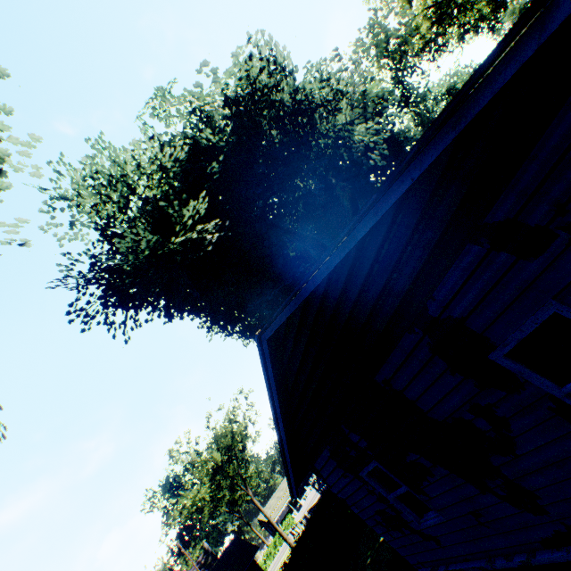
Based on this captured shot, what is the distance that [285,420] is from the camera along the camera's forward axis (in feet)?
23.3

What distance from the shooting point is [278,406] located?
6.72 meters

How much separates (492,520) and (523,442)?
86.2 inches

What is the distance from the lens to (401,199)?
11.0 feet

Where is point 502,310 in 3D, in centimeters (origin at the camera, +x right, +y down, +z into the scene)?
(246, 28, 323)

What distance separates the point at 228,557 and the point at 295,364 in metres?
28.3

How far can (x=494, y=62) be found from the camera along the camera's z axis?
1.96m

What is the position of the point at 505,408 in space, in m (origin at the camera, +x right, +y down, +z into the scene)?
(2.90, 1.62, 3.77)

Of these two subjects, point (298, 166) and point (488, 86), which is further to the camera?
point (298, 166)

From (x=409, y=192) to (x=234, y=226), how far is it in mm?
15524

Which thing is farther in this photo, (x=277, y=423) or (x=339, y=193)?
(x=339, y=193)

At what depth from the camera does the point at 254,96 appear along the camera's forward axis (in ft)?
51.9

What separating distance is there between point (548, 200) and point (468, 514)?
222 inches

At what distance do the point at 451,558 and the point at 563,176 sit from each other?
784cm

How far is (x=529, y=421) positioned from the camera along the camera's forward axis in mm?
3646

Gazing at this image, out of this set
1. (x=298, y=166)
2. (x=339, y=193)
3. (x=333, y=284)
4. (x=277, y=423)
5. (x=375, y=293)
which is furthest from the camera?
(x=339, y=193)

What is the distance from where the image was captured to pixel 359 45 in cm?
1888

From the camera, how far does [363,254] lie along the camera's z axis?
4008 millimetres

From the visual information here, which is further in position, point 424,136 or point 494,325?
point 494,325

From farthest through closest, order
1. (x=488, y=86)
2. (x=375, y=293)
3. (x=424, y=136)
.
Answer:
(x=375, y=293)
(x=424, y=136)
(x=488, y=86)

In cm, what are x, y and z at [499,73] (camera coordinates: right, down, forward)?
(152, -151, 203)

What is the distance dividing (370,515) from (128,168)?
55.5 ft

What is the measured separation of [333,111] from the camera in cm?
1515
